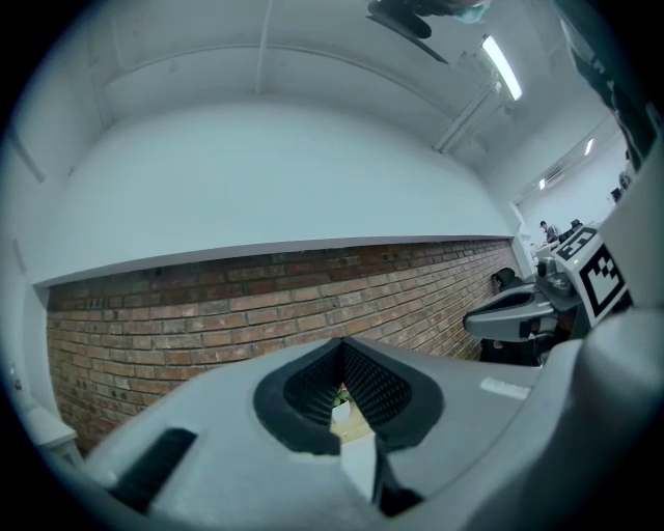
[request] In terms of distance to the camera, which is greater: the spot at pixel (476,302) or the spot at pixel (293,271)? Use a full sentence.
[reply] Between the spot at pixel (476,302) and the spot at pixel (293,271), the greater distance from the camera belongs to the spot at pixel (476,302).
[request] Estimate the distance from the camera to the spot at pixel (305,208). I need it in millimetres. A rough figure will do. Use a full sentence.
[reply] The distance between the lens and the spot at pixel (305,208) is 601 mm.
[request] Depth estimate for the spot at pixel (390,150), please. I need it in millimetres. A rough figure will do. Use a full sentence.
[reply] In camera coordinates, the spot at pixel (390,150) has a depth of 1087 mm.
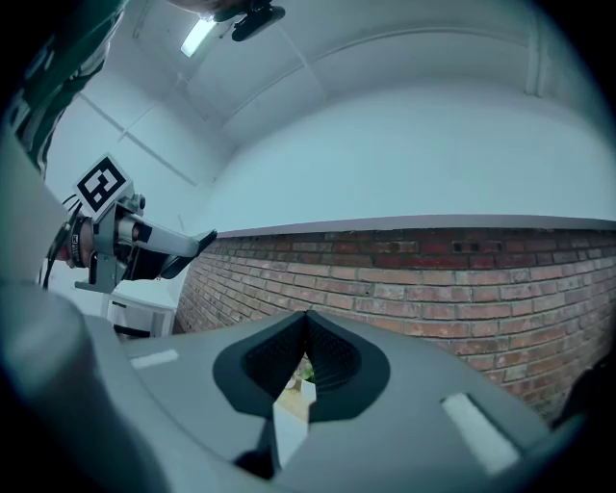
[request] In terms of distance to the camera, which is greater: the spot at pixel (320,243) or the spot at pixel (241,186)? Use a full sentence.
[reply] Between the spot at pixel (320,243) and the spot at pixel (241,186), the greater distance from the camera belongs to the spot at pixel (241,186).
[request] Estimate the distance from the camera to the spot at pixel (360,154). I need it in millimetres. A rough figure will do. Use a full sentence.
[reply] The distance between the lens and the spot at pixel (360,154) is 631 mm.
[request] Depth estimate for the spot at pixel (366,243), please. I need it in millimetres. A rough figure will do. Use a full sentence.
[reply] In camera coordinates, the spot at pixel (366,243) has a depth of 594 mm.
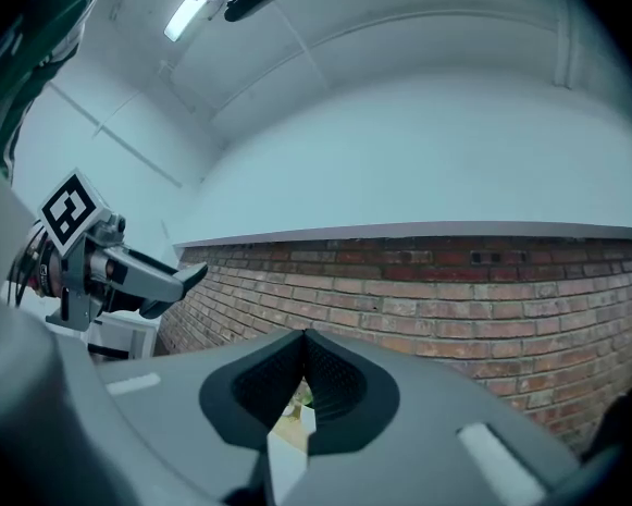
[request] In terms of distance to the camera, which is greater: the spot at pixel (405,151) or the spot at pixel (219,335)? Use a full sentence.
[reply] Between the spot at pixel (405,151) and the spot at pixel (219,335), the greater distance from the camera belongs to the spot at pixel (219,335).
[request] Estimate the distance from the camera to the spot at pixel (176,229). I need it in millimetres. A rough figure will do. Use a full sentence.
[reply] The distance between the lens and the spot at pixel (176,229) is 1537 mm.
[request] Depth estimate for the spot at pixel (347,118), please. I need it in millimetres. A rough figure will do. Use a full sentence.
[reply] In camera coordinates, the spot at pixel (347,118) has a depth of 847 mm.
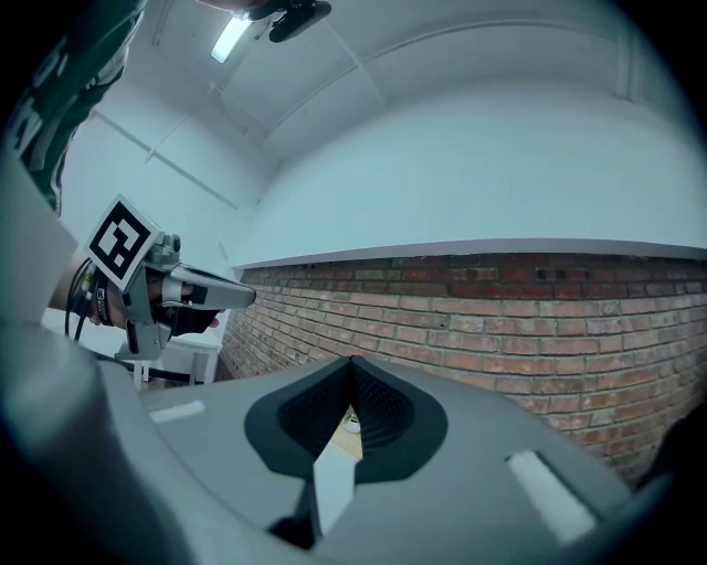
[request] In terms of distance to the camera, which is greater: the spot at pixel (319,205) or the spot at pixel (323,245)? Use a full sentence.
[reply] Between the spot at pixel (319,205) and the spot at pixel (323,245), the greater distance from the camera belongs to the spot at pixel (319,205).
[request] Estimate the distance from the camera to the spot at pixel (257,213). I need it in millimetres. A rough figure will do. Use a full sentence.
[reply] The distance between the lens and the spot at pixel (257,213) is 1743 mm.
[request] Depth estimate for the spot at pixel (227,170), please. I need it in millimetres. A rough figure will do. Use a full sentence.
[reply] In camera coordinates, the spot at pixel (227,170) has a depth of 1566 mm.
